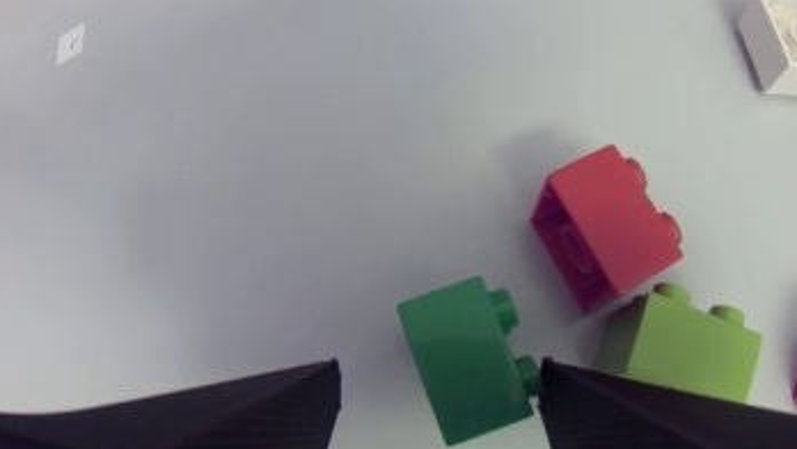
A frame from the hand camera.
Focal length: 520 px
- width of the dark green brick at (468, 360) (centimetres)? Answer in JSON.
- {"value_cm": 2.1}
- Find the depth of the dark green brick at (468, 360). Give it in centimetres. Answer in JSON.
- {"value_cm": 11.5}
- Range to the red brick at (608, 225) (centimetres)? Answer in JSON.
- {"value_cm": 11.1}
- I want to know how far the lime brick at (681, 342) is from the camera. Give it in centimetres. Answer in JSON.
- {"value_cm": 10.3}
